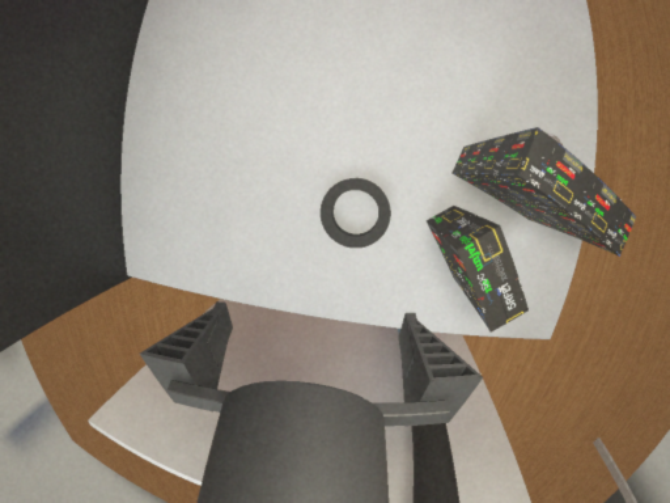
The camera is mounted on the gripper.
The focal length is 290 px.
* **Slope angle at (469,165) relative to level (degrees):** 90
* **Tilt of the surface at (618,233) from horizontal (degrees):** 0
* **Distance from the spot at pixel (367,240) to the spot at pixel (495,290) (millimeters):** 230
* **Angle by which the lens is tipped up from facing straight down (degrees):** 17
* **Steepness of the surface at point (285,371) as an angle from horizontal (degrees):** 90
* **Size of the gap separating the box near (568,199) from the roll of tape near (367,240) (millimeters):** 118
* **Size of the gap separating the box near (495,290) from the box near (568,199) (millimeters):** 46
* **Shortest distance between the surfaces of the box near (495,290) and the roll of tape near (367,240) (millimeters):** 62
